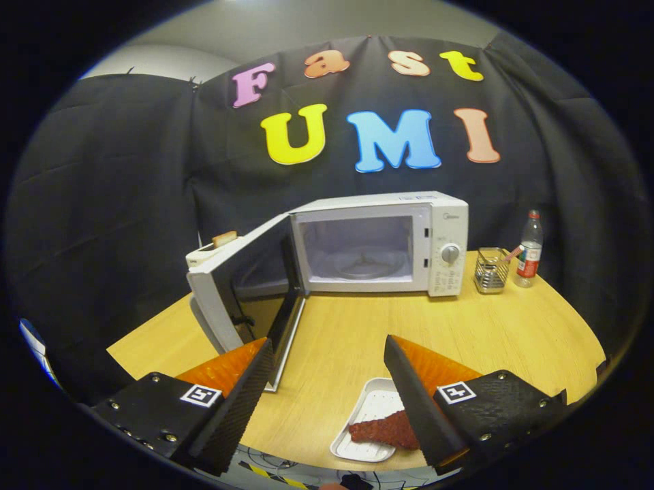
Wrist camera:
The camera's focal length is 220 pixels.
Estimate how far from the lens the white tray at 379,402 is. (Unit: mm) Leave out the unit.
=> 218
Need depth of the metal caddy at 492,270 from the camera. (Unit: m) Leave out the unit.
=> 0.409
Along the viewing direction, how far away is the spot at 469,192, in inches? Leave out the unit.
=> 28.2
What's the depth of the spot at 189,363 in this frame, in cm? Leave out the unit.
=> 32.1
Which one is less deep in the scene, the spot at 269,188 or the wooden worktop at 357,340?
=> wooden worktop at 357,340
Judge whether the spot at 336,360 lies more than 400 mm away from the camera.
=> No.
